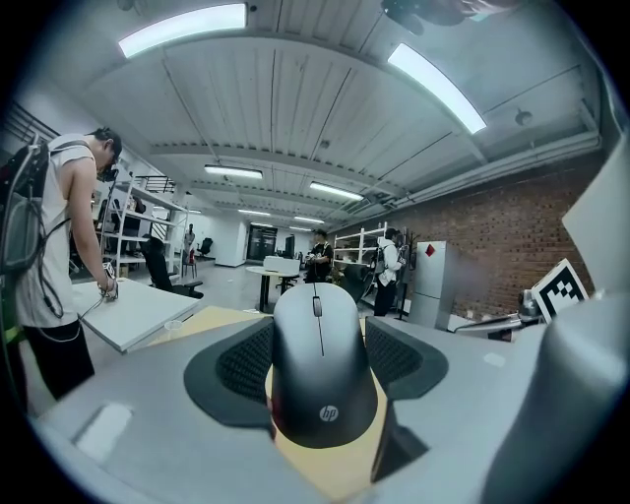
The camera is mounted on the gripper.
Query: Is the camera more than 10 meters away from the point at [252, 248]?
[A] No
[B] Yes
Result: [A] No
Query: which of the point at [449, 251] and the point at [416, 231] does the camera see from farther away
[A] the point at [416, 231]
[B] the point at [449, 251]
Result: [A] the point at [416, 231]
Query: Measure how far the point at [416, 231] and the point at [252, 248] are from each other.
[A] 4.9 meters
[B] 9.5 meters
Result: [A] 4.9 meters
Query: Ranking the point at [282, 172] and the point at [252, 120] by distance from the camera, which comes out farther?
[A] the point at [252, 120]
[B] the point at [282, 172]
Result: [B] the point at [282, 172]
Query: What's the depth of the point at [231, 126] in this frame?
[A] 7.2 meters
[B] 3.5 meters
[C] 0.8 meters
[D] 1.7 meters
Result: [D] 1.7 meters
